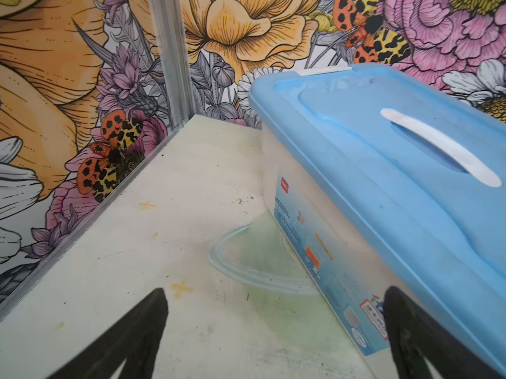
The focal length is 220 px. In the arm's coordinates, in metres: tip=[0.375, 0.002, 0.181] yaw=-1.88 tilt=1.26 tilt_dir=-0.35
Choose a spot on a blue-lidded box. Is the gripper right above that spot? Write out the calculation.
Blue-lidded box: at (430, 197)
Going straight down, the gripper lands at: (257, 363)
Error right in the picture ≈ 0.106 m
Error up in the picture ≈ 0.066 m
Picture right, in the arm's axes = (cos(yaw), sin(yaw)) = (cos(-1.88), sin(-1.88)) = (-0.304, -0.953)
Picture up, in the arm's axes = (-sin(yaw), cos(yaw)) = (0.953, -0.304)
Move = error right · picture right + error up · picture up = 0.106 · (-0.304, -0.953) + 0.066 · (0.953, -0.304) = (0.031, -0.121) m
New position = tip + move = (0.375, 0.002) + (0.031, -0.121) = (0.406, -0.119) m
Distance to move = √(0.031² + (-0.121)²) = 0.125 m
Lined up (within 0.02 m)? 0.125 ≥ 0.02, so no
